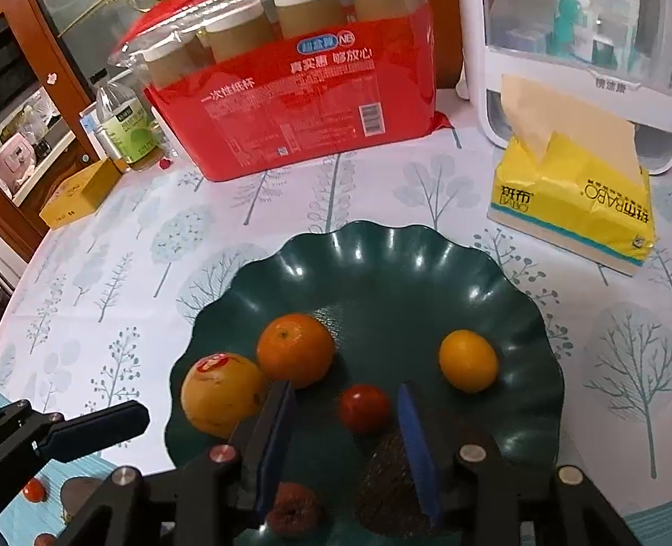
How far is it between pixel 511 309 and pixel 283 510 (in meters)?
0.170

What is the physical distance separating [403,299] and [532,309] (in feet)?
0.278

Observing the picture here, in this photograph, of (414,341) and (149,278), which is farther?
(149,278)

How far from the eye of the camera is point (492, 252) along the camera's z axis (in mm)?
235

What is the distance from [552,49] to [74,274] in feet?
2.137

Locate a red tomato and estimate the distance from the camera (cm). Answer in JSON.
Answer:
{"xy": [365, 408], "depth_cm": 16.3}

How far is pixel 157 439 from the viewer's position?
8.12 inches

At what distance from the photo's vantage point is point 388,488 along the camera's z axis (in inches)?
4.62

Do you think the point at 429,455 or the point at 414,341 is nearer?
the point at 429,455

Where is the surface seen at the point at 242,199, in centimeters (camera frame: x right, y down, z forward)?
(-10.1, -8.1, 35.1)

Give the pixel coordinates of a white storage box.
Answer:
(588,20)

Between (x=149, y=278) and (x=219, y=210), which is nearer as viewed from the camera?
(x=149, y=278)

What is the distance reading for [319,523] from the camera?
0.148 m

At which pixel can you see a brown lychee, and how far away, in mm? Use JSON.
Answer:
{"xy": [293, 508], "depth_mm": 138}

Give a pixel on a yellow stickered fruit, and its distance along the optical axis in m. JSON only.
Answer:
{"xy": [221, 392], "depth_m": 0.161}

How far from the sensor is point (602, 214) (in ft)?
0.584

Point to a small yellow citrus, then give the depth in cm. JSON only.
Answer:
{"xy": [468, 360], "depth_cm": 16.2}

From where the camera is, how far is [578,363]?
0.170m

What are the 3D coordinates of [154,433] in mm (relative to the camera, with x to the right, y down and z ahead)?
(-140, 119, 210)

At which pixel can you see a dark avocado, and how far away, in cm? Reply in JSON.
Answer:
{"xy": [389, 490], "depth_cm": 11.7}

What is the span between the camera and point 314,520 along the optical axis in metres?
0.138

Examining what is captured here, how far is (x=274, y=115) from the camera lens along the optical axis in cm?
30.5

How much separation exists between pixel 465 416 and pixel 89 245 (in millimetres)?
513
